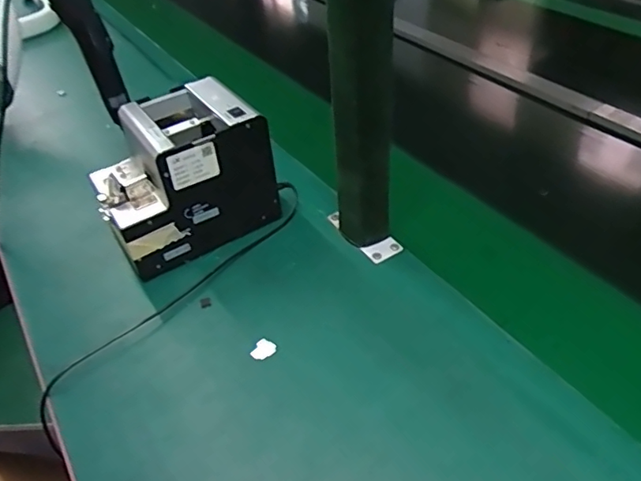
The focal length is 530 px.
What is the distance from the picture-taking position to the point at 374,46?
18.38 inches

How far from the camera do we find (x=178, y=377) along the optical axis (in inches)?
19.37

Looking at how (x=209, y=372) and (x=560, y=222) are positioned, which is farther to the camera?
(x=560, y=222)

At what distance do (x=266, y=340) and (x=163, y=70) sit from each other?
86.5 cm

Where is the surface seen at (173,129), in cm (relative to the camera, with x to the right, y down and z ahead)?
(-16.1, -12.1, 57.3)

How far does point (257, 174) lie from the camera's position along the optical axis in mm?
589

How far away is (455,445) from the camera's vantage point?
437mm

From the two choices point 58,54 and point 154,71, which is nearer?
point 58,54

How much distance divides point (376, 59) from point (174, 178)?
229 millimetres

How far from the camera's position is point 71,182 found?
2.381 ft

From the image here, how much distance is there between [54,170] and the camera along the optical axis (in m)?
0.748

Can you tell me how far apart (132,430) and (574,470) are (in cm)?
36.8

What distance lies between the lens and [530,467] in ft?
1.371

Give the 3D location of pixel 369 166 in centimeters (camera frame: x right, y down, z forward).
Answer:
(4.8, -7.4, 52.3)

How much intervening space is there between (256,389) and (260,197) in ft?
0.749

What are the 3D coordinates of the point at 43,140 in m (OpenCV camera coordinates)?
(-0.419, -0.151, 0.797)

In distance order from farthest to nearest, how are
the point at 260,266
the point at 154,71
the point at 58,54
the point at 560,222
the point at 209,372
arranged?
the point at 154,71, the point at 58,54, the point at 560,222, the point at 260,266, the point at 209,372

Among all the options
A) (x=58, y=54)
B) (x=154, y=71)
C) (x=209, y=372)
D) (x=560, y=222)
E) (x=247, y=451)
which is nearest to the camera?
(x=247, y=451)

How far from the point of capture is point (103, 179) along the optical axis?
58.5cm

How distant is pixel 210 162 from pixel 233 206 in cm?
6.7

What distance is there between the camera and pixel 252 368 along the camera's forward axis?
49.7 cm

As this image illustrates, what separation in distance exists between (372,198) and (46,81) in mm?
653

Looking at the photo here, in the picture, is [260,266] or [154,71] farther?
[154,71]
